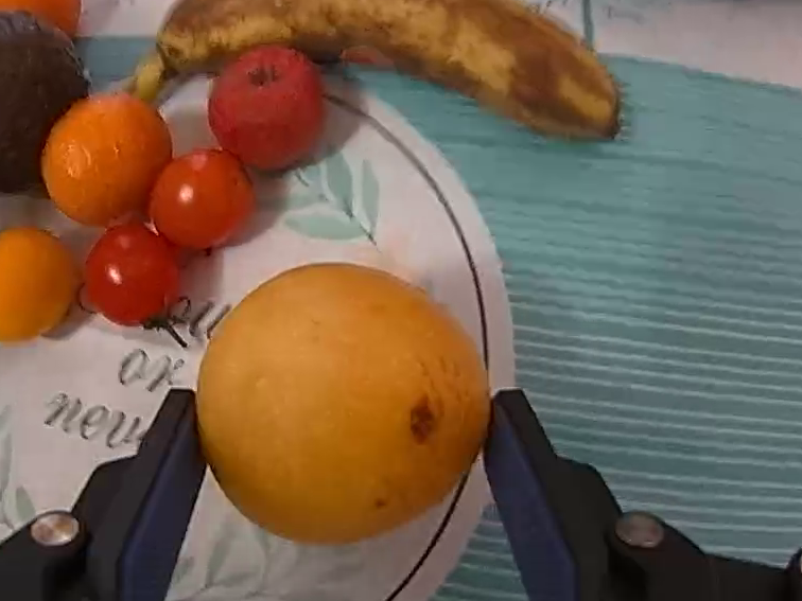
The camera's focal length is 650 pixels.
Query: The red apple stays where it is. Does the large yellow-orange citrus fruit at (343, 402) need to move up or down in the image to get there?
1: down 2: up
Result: 2
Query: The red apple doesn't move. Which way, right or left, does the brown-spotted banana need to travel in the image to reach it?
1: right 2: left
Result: 2
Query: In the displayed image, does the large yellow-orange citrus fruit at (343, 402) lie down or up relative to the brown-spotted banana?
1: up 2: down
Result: 2
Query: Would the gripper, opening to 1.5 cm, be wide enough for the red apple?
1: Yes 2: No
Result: 2
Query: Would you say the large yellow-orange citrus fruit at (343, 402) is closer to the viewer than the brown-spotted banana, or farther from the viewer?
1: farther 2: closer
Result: 2
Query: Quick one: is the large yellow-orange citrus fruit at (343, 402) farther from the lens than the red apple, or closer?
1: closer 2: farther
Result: 1
